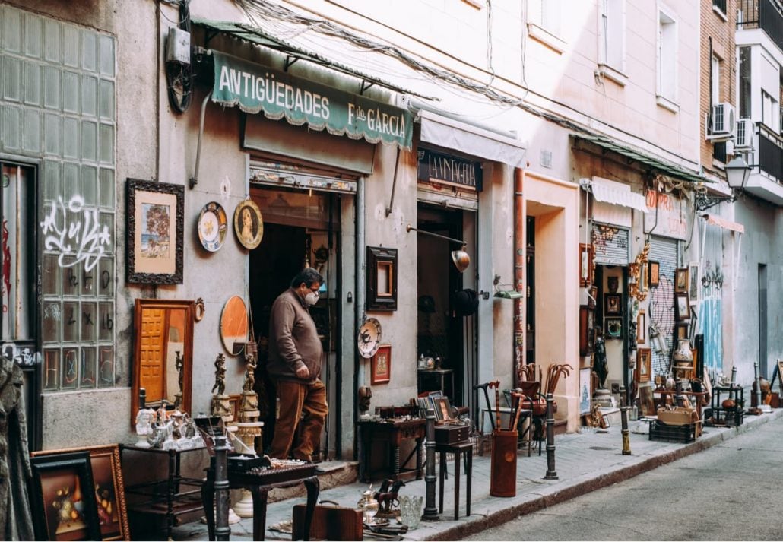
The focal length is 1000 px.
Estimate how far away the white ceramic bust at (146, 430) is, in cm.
738.7
